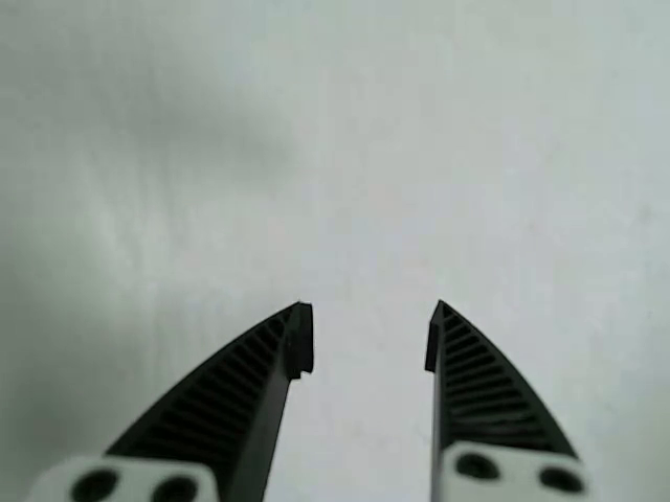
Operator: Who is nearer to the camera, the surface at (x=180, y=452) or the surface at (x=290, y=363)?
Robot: surface at (x=180, y=452)
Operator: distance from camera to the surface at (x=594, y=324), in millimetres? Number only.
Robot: 201
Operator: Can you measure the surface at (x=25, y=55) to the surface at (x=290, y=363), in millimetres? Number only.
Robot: 143
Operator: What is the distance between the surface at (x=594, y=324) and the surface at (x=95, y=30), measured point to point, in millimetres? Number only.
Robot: 222
